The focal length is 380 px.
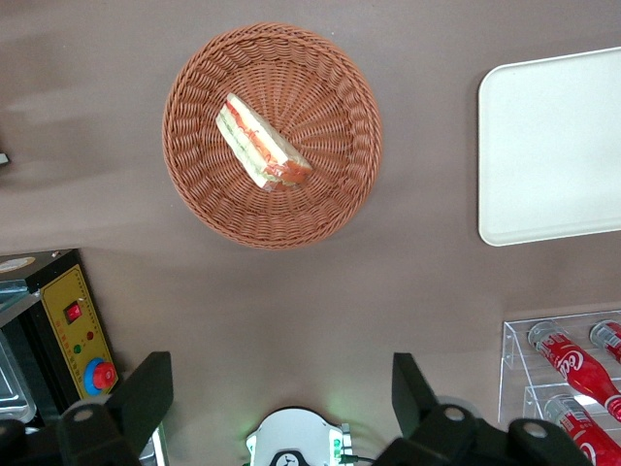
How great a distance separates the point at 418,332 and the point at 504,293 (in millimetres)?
158

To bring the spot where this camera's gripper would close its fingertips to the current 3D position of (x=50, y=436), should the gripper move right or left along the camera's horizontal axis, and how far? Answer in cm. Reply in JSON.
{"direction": "left", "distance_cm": 5.9}

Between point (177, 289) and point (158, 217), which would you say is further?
point (177, 289)

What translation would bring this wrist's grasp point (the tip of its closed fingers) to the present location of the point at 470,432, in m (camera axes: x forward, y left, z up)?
(-0.067, -0.053, 0.002)

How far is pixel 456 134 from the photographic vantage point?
1.795ft

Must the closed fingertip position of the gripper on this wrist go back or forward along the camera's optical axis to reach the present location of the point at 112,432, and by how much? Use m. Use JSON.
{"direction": "back", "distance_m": 0.067}

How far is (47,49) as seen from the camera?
1.683 ft

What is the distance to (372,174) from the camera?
509 mm

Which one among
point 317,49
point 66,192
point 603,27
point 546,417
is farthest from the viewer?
point 546,417

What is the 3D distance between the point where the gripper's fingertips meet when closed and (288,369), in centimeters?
56.0

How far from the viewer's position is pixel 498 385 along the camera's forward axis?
27.50 inches

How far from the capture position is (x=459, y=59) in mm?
514

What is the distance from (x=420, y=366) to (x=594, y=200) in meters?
0.392

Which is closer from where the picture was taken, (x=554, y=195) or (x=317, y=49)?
(x=317, y=49)

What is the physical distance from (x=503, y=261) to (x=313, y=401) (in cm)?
42.4

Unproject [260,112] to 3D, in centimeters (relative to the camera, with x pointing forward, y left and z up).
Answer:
(52.1, 7.3, 17.4)

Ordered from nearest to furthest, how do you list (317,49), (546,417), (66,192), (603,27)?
(317,49) → (603,27) → (66,192) → (546,417)

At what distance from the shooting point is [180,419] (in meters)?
0.732

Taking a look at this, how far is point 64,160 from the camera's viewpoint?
22.17 inches

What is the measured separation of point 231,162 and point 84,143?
0.221m

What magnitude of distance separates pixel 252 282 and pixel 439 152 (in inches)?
14.11

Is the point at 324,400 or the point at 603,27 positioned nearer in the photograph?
the point at 603,27

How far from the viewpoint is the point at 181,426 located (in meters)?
0.738

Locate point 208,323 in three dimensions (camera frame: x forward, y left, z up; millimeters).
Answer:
(658, 184, -150)

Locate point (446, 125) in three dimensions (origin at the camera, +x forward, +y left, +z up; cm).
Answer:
(54.3, -19.4, 16.3)

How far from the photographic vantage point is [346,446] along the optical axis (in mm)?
740

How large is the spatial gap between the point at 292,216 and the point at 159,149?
0.221 meters
